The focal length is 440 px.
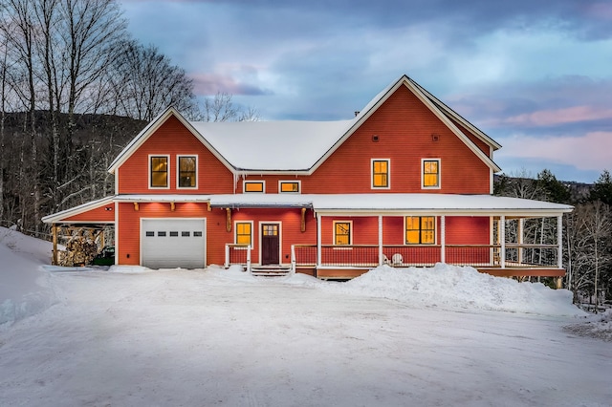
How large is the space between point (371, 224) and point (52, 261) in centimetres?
1643

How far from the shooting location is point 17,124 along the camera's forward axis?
32.3 m

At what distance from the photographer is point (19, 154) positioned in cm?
3700

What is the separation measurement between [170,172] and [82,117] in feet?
50.3

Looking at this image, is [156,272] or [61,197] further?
[61,197]

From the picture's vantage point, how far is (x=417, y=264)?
20.5m

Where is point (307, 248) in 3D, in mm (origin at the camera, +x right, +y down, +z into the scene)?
(73, 2318, 22375)

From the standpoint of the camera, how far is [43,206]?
3509 cm

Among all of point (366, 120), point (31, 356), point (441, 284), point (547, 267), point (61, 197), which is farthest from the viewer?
point (61, 197)

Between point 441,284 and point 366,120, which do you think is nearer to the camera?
point 441,284

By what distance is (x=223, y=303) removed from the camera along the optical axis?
13625 mm

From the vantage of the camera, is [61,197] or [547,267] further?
[61,197]

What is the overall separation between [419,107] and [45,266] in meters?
20.0

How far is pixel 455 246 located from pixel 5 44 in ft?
101

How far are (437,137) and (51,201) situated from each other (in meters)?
30.2

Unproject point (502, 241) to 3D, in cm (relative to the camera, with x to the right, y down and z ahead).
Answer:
(916, 176, 2044)

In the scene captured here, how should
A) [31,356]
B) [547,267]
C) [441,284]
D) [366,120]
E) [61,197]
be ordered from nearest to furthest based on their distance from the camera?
[31,356] < [441,284] < [547,267] < [366,120] < [61,197]

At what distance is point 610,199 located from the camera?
47.5 metres

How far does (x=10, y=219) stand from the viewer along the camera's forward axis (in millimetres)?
33188

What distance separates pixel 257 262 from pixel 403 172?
29.5 feet

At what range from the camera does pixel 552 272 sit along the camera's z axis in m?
19.5

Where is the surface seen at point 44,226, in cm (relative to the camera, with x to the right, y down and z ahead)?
(-2060, 185, 3453)

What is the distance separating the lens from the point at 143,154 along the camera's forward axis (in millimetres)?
22906
